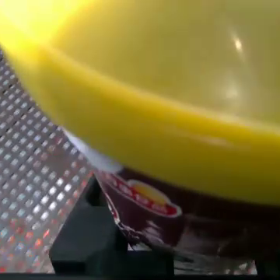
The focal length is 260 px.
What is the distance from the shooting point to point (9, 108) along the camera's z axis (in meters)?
0.310

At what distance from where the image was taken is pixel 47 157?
270mm

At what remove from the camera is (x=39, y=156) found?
27.6 centimetres

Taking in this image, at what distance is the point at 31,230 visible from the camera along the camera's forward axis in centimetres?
26.9

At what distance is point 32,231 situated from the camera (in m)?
0.269

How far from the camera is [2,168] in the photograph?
0.292m

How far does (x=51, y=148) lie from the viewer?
10.64 inches
